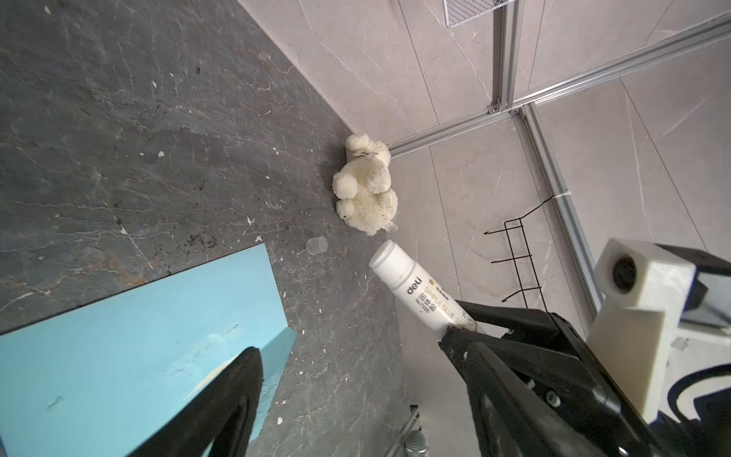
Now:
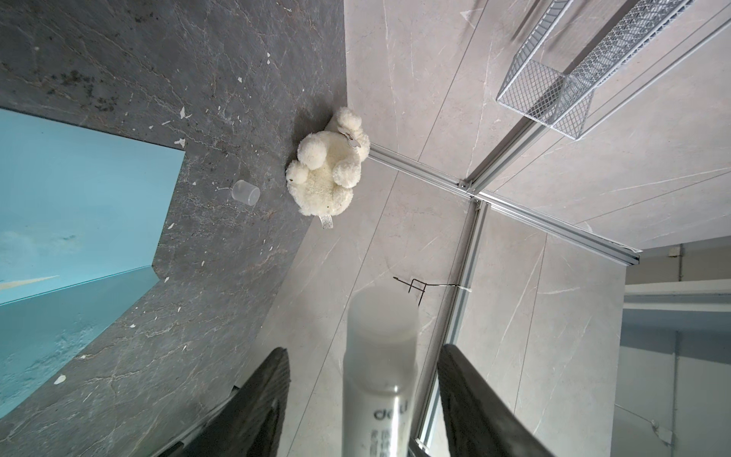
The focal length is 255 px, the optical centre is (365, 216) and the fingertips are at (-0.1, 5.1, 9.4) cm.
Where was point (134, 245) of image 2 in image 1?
[270, 316]
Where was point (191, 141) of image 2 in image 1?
[263, 234]
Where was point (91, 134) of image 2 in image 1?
[214, 263]
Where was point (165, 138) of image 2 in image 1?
[249, 242]
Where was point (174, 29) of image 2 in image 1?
[218, 179]
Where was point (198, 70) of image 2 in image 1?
[242, 190]
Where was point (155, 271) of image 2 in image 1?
[293, 329]
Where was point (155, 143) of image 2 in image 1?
[245, 248]
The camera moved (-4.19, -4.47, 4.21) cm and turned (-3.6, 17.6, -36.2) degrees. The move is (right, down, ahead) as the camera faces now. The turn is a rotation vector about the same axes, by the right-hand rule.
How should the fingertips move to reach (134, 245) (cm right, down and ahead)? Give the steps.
Same point in image 1: (270, 316)
Lens distortion: small, but non-square pixels can throw off triangulation
Depth ≈ 22.3 cm
Right of the camera = (x - centre x) · depth / focal length = (134 - 365) · 22.3 / 255 = -20.2 cm
Down from the camera = (y - centre y) · depth / focal length = (245 - 216) · 22.3 / 255 = 2.5 cm
Offset = (right, down, depth) - fingertips = (-20.2, 2.5, 22.3) - (-0.1, 5.1, 9.4) = (-20.1, -2.6, 12.9) cm
Would closing now pinch that exact spot? no
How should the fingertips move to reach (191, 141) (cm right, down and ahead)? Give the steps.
Same point in image 1: (263, 234)
Lens distortion: small, but non-square pixels can throw off triangulation
Depth ≈ 24.2 cm
Right of the camera ≈ -16.5 cm
Down from the camera ≈ -6.7 cm
Offset = (right, down, depth) - fingertips = (-16.5, -6.7, 24.2) - (-0.1, 5.1, 9.4) = (-16.4, -11.8, 14.8) cm
Would closing now pinch that exact spot? no
